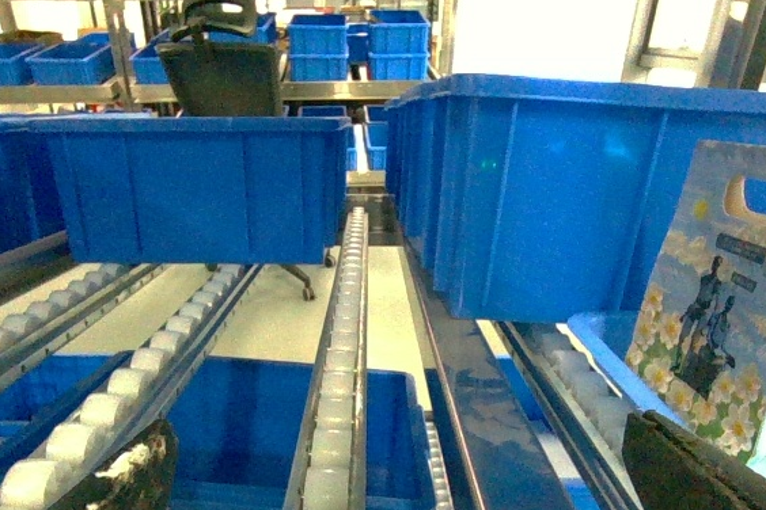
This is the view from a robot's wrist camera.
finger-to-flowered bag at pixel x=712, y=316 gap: 25.1 cm
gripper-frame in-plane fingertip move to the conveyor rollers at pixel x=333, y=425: left by 2.4 cm / down by 16.0 cm
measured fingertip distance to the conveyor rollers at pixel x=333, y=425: 24.2 cm
